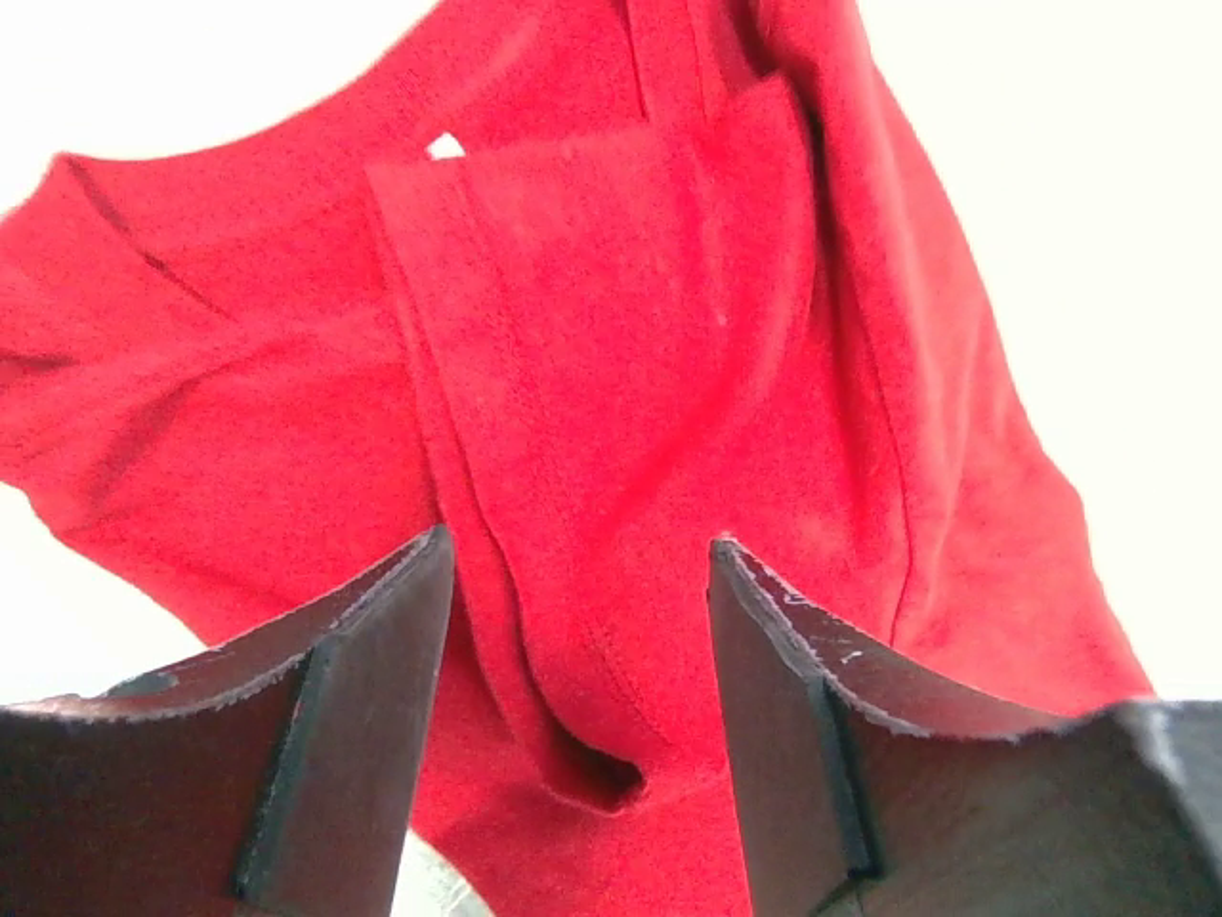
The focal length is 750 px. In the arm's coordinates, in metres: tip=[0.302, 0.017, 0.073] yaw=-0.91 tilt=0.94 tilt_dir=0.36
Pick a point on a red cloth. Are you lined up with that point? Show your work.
Red cloth: at (680, 316)
Where the gripper would land if lowered straight down: (514, 530)
Offset right in the image: about 0.048 m
Offset up in the image: about 0.060 m
Image right, in the arm's axes = (cos(yaw), sin(yaw)) = (cos(-0.91), sin(-0.91)) = (0.614, -0.790)
Image up, in the arm's axes = (-sin(yaw), cos(yaw)) = (0.790, 0.614)
Move = offset right * image right + offset up * image up = 0.048 * (0.614, -0.790) + 0.060 * (0.790, 0.614) = (0.077, -0.001) m
Target = tip + move = (0.302, 0.017) + (0.077, -0.001) = (0.379, 0.016) m
Distance to move = sqrt(0.077^2 + (-0.001)^2) = 0.077 m
Lined up (within 0.02 m)? 0.077 >= 0.02, so no
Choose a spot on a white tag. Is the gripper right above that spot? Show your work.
White tag: at (443, 148)
Where the gripper would land if lowered straight down: (514, 530)
Offset right in the image: about -0.018 m
Offset up in the image: about 0.102 m
Image right, in the arm's axes = (cos(yaw), sin(yaw)) = (cos(-0.91), sin(-0.91)) = (0.614, -0.790)
Image up, in the arm's axes = (-sin(yaw), cos(yaw)) = (0.790, 0.614)
Move = offset right * image right + offset up * image up = -0.018 * (0.614, -0.790) + 0.102 * (0.790, 0.614) = (0.070, 0.077) m
Target = tip + move = (0.302, 0.017) + (0.070, 0.077) = (0.372, 0.094) m
Distance to move = sqrt(0.070^2 + 0.077^2) = 0.104 m
Lined up (within 0.02 m)? 0.104 >= 0.02, so no
